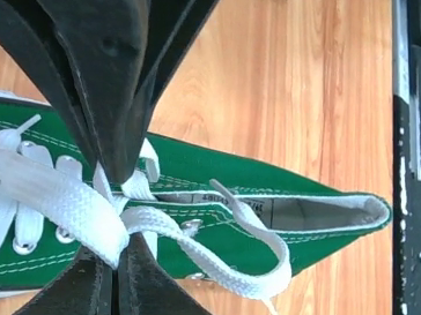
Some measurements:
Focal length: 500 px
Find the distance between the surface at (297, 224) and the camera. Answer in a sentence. The surface at (297, 224) appears at a camera distance of 24.6 centimetres.
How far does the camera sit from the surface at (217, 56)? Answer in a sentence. The z-distance from the camera to the surface at (217, 56) is 31.7 centimetres.
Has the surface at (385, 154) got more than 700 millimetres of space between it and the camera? No.
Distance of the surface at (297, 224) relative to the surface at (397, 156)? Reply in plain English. Straight-line distance, the surface at (397, 156) to the surface at (297, 224): 17.8 centimetres.
